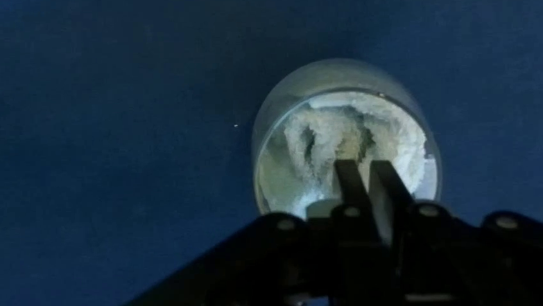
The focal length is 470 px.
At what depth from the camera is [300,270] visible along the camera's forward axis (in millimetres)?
122

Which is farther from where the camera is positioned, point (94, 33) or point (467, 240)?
point (94, 33)

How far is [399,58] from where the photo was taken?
267 mm

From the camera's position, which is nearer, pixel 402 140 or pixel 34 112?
pixel 402 140

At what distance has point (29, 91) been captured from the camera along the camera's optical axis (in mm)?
293

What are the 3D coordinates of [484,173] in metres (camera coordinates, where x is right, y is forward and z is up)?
(0.129, 0.283, -0.012)

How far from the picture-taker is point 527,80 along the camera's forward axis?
0.264 m

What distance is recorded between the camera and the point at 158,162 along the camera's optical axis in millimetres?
300

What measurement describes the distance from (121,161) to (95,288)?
9.5 centimetres

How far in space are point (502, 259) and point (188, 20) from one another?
0.221m

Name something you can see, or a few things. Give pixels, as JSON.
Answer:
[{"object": "clear stemless glass", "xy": [338, 71]}]

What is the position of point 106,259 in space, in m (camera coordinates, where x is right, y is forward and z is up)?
(-0.111, 0.323, -0.071)

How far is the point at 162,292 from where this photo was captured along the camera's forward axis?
0.318 ft

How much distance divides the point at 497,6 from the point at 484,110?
0.059 m

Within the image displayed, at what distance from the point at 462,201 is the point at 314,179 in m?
0.139

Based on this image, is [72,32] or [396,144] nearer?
[396,144]

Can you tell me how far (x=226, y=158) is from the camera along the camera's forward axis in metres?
0.295

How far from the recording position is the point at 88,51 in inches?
11.12
